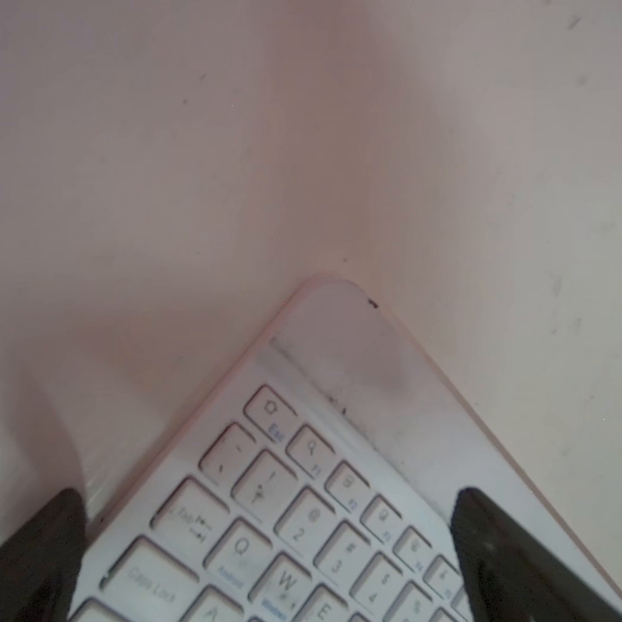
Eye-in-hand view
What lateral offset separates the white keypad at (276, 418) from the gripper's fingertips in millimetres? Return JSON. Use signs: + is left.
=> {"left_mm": -2}
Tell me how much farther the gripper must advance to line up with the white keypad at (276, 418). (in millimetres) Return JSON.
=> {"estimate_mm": 21}
